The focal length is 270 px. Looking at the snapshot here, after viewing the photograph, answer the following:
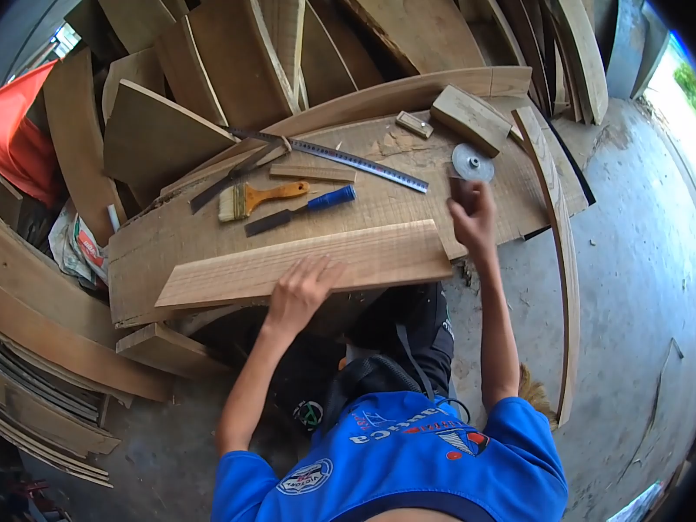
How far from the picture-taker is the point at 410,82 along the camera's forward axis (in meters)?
0.473

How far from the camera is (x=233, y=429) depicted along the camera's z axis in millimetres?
293

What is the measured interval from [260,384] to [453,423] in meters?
0.266

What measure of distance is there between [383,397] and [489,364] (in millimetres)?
179

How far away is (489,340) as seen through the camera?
33.2cm

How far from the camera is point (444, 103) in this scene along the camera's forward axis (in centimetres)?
46.2

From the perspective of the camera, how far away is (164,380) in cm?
69.2

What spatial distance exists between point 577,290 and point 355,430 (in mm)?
576

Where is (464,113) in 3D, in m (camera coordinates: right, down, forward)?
(0.244, -0.304, 0.457)

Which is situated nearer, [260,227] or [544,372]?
[260,227]

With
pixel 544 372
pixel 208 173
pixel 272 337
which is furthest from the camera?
pixel 544 372

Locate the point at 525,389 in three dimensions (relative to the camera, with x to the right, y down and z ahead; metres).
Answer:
(0.511, 0.357, 0.573)

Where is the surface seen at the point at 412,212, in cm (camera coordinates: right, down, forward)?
(11.9, -8.8, 47.6)

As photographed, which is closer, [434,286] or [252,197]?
[252,197]

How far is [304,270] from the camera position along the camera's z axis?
0.389m

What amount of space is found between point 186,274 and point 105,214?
0.492 metres

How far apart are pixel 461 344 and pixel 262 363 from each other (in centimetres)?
56.6

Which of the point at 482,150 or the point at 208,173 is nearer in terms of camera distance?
the point at 482,150

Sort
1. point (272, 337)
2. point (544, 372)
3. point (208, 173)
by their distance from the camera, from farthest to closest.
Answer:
point (544, 372)
point (208, 173)
point (272, 337)

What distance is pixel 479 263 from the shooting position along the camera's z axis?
336 mm

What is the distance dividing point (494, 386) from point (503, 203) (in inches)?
13.63

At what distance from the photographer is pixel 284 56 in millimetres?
427

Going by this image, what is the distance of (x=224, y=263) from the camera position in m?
0.454
